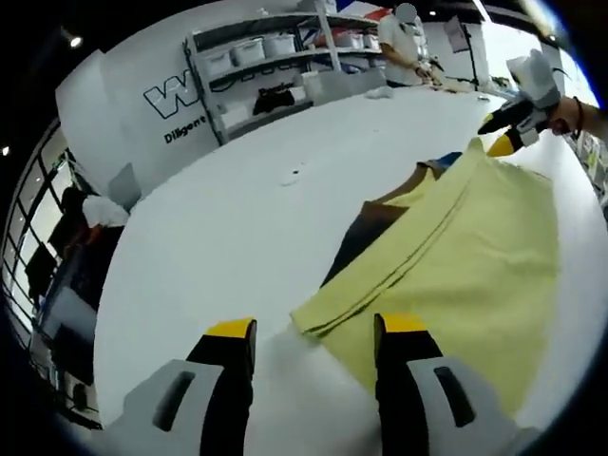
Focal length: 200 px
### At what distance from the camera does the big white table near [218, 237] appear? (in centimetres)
The camera is 25.0 cm from the big white table near [218, 237].

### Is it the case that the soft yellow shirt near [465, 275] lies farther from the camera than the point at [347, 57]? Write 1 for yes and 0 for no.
0

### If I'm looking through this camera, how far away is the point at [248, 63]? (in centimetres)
It's 138.1 cm away.

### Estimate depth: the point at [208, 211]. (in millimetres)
Somewhere near 319 mm.

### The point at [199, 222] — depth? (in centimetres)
30.1 cm from the camera.

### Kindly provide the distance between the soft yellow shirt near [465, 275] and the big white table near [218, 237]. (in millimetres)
Estimated: 275 mm.

